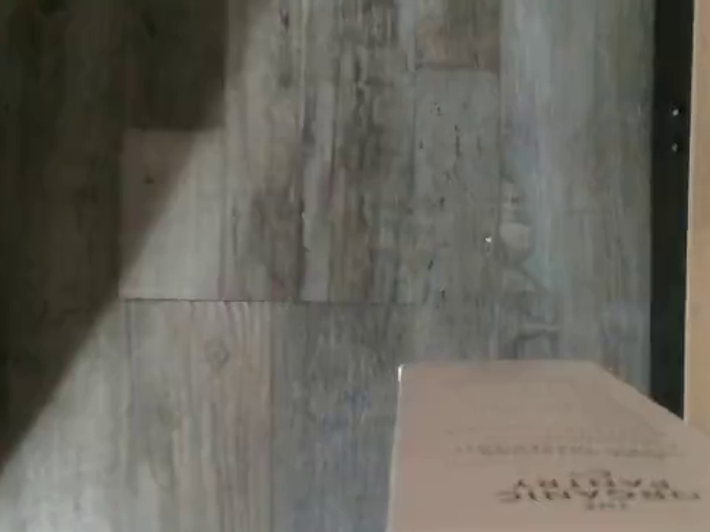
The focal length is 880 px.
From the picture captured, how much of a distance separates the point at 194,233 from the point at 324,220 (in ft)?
0.267

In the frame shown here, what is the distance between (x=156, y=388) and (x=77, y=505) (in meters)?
0.086

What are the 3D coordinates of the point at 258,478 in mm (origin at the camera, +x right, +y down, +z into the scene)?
(-60, 132, 548)

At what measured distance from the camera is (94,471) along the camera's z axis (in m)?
0.549

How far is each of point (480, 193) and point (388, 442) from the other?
0.546ft

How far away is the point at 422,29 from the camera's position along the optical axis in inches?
21.83

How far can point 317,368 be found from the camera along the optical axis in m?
0.549

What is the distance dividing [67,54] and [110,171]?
7.8cm

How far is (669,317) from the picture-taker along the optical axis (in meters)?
0.544

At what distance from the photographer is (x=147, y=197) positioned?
55.4 centimetres

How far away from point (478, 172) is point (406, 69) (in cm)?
8.0

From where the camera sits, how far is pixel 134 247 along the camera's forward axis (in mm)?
553

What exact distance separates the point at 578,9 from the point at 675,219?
0.145 metres

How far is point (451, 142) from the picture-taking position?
55.2 centimetres

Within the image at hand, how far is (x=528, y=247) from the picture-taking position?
0.549 metres

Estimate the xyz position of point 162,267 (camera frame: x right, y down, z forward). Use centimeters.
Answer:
(-12.0, 0.1, 55.2)

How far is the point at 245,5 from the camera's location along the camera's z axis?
55.7 centimetres

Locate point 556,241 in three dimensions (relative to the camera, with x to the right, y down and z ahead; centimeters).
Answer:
(12.7, -1.6, 54.9)
